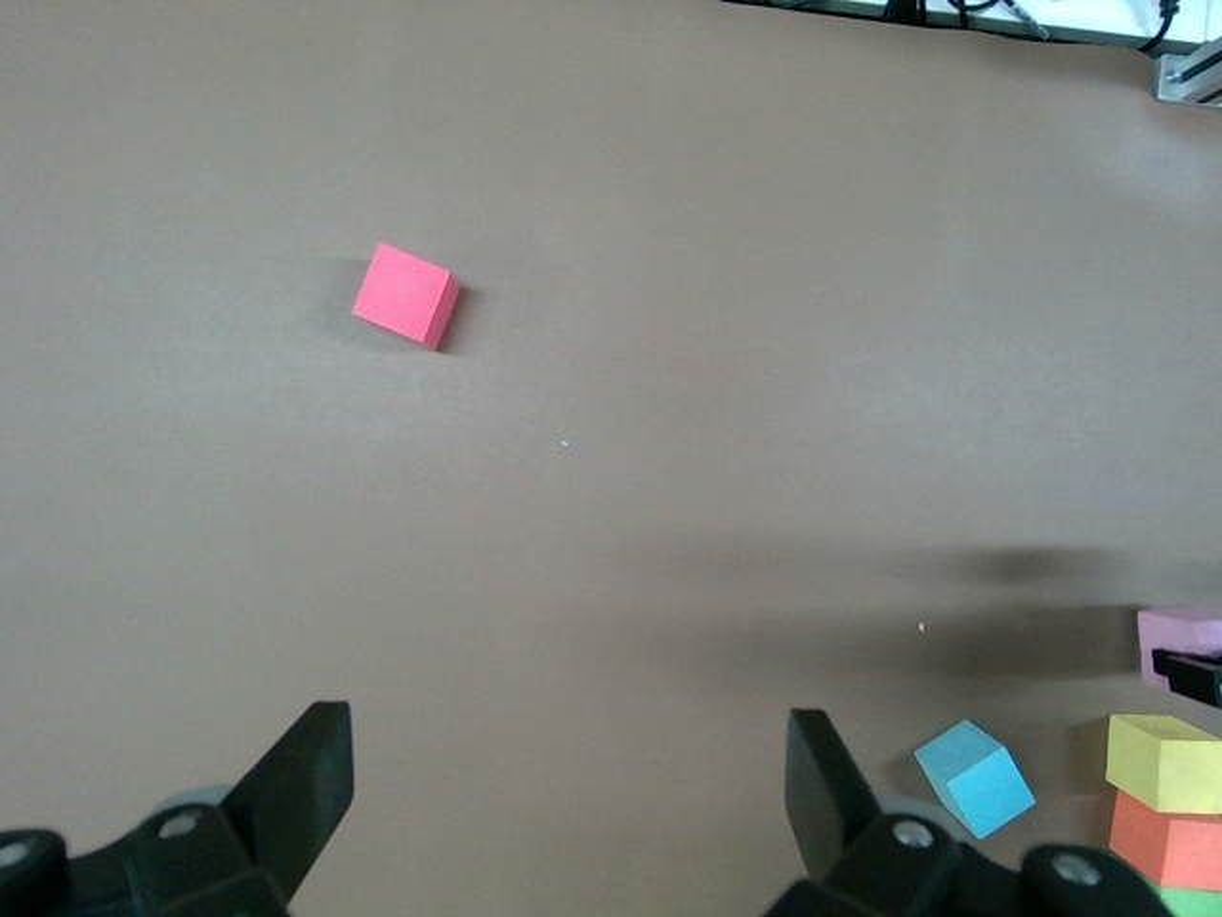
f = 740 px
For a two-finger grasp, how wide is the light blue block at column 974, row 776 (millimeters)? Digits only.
69
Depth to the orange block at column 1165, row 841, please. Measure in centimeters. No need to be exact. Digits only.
64
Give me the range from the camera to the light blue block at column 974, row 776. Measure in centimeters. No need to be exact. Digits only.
61
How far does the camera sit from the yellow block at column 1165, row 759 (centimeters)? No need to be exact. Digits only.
63
